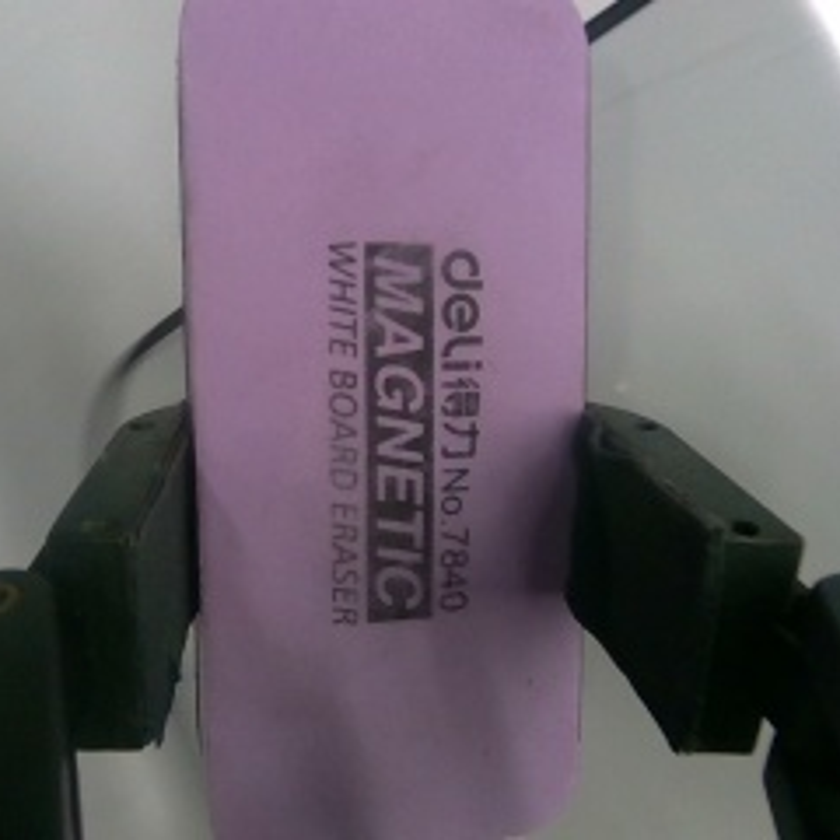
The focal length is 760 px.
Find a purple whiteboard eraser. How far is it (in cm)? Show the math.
Position in the image: (383, 124)
Endpoints: (194, 420), (575, 420)
Size in pixels = 575 − 194 = 381 px
Real size ≈ 4.6 cm
Depth = focal length × real size / size in pixels = 760 × 4.6 / 381 = 9.2 cm
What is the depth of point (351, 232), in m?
0.09
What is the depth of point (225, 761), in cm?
9.0
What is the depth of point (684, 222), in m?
0.28
